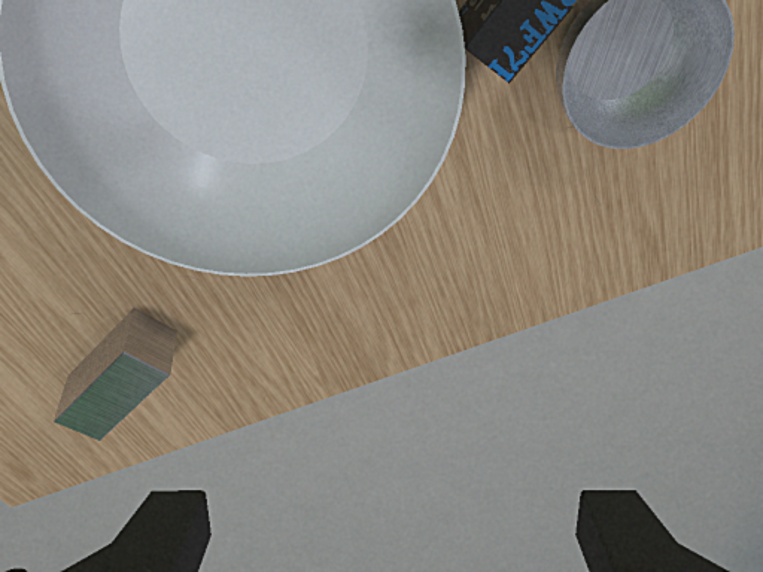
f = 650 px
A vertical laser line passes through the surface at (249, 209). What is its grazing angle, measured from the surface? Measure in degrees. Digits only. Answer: 41
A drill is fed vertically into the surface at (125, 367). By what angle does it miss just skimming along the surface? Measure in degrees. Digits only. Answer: 90
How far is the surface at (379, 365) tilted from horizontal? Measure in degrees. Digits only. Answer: 0
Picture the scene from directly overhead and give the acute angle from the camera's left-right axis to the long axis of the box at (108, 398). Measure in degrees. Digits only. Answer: 44
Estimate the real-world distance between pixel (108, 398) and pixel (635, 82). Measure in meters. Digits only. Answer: 0.337
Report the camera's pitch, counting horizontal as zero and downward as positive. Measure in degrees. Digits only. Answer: 51
